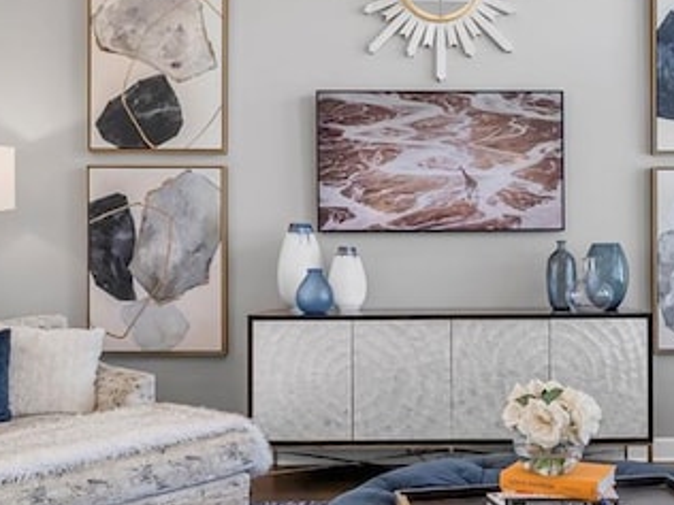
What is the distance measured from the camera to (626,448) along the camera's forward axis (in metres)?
3.46

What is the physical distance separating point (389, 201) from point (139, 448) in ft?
6.20

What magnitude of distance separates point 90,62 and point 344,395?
7.40 feet

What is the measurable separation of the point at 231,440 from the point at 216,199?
1.66 meters

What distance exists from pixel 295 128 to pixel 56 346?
1607 mm

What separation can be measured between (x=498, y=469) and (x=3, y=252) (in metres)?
3.12

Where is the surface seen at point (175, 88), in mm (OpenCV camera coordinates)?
(-830, -867, 4033)

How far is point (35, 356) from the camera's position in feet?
10.6

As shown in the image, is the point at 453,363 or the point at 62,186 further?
the point at 62,186

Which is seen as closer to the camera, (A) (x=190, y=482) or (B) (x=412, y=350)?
(A) (x=190, y=482)

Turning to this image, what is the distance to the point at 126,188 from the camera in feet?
13.2

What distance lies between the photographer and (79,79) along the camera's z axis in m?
4.14

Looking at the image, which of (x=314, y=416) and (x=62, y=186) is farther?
(x=62, y=186)

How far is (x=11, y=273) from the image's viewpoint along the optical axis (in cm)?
413

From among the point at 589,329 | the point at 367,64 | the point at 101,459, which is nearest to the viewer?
the point at 101,459

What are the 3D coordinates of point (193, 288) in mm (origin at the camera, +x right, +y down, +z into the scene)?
(-743, 198, 3963)

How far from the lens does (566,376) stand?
3.23 m

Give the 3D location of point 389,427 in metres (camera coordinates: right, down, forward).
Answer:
(0.25, 0.82, 3.34)

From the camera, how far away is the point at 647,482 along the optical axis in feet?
5.98

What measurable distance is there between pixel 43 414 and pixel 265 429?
0.92 m

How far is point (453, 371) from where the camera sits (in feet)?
10.9

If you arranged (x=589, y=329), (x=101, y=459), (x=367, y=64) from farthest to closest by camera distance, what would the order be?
(x=367, y=64), (x=589, y=329), (x=101, y=459)

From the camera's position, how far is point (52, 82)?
164 inches
